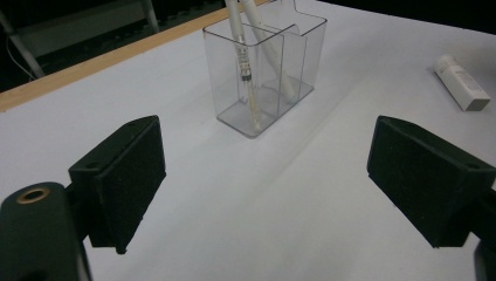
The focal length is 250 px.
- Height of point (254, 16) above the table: 99 mm
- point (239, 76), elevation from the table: 71 mm
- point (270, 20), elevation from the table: 81 mm
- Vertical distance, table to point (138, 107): 0 mm
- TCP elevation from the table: 108 mm
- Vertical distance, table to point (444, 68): 17 mm
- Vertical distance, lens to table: 188 mm
